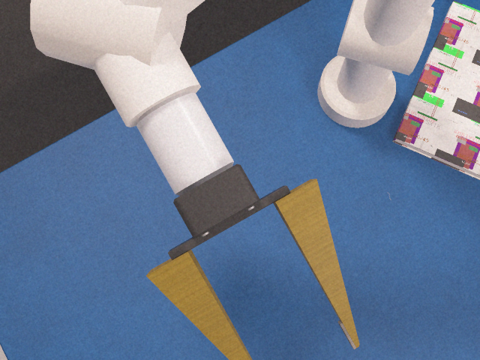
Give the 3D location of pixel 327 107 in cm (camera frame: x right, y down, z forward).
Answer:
(11.5, -9.5, 75.7)

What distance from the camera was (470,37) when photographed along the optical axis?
0.799 meters

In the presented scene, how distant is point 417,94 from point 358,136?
9.9cm

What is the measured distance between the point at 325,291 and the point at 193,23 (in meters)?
0.870

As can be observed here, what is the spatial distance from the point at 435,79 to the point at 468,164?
0.126 metres

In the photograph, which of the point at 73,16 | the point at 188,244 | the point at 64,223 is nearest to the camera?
the point at 73,16

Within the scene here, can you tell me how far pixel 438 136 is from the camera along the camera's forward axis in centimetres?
75.6

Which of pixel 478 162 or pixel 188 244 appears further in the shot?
pixel 478 162

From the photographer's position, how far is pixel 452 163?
2.445ft

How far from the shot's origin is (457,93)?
0.774 metres

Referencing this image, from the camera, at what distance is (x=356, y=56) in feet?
2.054

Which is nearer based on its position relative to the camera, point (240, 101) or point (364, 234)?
point (364, 234)

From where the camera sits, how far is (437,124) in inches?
29.96

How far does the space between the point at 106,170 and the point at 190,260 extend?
1.309 feet

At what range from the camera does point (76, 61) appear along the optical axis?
0.390m

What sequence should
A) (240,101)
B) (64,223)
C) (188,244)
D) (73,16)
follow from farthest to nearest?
(240,101)
(64,223)
(188,244)
(73,16)

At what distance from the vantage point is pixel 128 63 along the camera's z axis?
14.47 inches

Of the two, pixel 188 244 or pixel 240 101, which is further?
pixel 240 101

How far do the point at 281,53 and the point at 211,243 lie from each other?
0.284 metres

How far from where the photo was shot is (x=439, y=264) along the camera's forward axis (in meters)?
0.721

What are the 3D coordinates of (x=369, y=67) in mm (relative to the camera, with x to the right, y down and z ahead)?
(147, -128, 655)

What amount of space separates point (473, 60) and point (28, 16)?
65.0 cm

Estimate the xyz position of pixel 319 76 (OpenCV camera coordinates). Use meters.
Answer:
(0.109, -0.142, 0.794)
